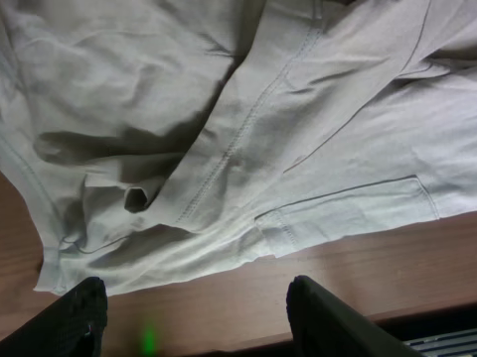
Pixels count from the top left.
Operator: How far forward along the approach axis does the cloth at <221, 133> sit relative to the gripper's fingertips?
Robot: about 10.0 centimeters
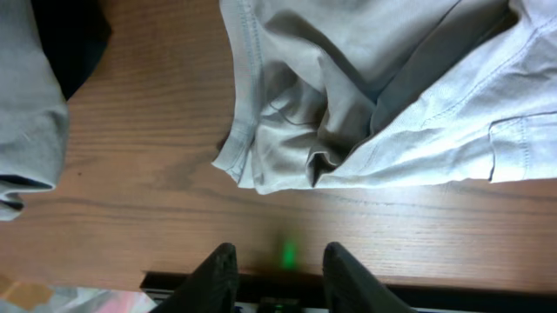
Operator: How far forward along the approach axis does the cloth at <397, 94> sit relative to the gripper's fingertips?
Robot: about 7.6 centimeters
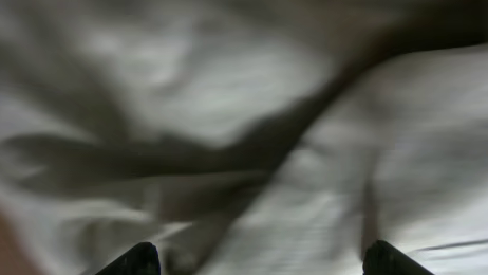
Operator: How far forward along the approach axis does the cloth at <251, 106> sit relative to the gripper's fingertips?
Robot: about 2.7 centimeters
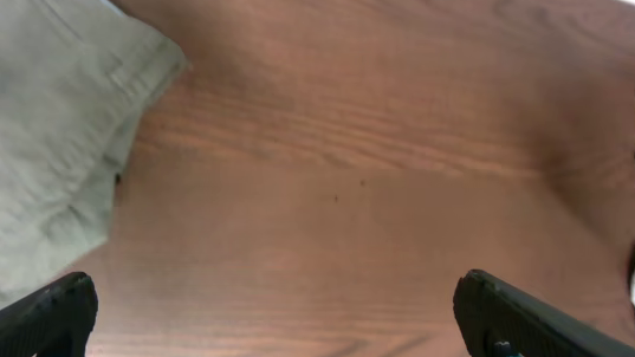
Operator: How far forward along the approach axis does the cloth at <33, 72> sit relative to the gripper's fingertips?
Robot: about 15.6 centimeters
